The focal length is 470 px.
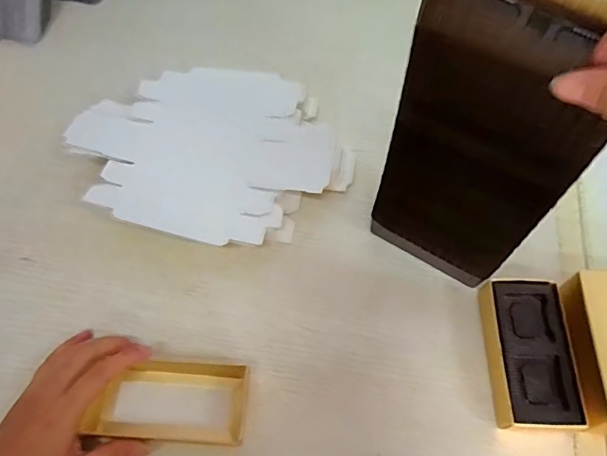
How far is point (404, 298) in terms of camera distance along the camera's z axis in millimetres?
413

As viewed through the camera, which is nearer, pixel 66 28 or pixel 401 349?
pixel 401 349

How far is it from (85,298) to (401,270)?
28.4 cm

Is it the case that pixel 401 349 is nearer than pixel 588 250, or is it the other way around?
pixel 401 349

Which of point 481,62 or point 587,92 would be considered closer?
point 587,92

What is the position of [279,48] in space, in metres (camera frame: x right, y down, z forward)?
(-0.029, -0.211, 0.562)

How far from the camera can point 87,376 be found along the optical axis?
1.081 ft

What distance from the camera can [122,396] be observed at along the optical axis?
36.8cm

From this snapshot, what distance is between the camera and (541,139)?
291 mm

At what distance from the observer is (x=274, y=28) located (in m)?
0.562

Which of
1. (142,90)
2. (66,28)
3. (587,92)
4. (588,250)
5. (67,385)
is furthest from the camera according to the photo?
(66,28)

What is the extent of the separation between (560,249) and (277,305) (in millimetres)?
272

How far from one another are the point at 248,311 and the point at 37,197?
238mm

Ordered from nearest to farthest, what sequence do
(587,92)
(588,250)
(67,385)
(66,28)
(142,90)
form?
(587,92)
(67,385)
(588,250)
(142,90)
(66,28)

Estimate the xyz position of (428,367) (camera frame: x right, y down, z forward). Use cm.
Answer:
(10.3, 11.5, 38.4)

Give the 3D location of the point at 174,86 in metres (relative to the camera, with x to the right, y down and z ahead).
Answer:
(-0.138, -0.150, 0.504)

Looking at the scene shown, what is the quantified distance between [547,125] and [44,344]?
414mm

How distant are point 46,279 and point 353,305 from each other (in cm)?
27.6

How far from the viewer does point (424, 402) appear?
0.369 meters

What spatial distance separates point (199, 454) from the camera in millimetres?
350

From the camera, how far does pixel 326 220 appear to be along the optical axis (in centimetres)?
44.9

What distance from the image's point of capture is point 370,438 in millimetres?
356

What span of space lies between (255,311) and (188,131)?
194 mm
